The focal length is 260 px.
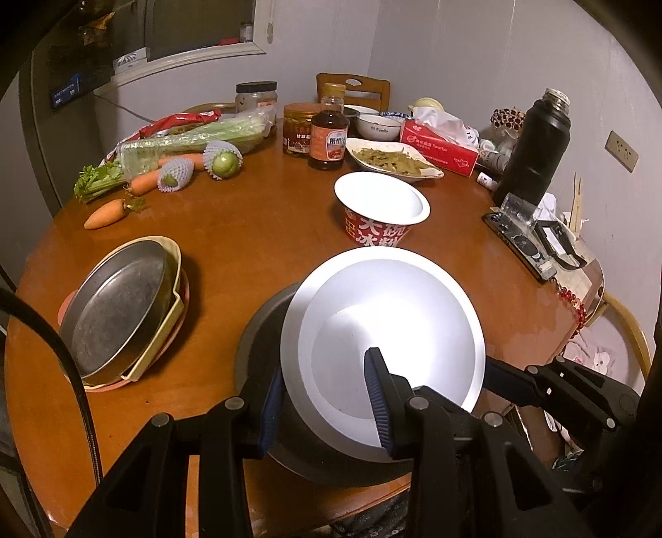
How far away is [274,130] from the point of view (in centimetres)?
49.6

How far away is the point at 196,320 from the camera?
20.1 centimetres

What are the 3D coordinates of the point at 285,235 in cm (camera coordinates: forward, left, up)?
(28.1, 4.9, 6.1)

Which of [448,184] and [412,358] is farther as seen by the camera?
[448,184]

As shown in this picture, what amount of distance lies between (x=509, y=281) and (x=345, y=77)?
1.259 m

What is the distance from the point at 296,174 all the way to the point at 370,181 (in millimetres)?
147

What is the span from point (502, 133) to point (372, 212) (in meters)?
0.674

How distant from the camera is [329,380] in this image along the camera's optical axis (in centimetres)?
13.7

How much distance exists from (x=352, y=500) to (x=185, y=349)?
0.568 feet

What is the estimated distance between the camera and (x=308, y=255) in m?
0.265

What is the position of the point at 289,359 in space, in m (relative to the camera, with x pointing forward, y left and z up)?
(0.104, 0.017, -0.030)

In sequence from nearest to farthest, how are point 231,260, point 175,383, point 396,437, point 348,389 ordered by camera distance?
1. point 396,437
2. point 348,389
3. point 175,383
4. point 231,260

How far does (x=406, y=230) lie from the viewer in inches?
9.98

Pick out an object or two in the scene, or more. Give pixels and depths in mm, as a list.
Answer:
- steel bowl (265, 331): 158 mm
- tilted silver plate (118, 308): 163 mm

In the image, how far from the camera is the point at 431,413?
7.0cm

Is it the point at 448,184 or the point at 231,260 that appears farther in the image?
the point at 448,184

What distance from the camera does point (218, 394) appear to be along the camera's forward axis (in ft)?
0.543

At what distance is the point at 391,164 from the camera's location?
40.2cm
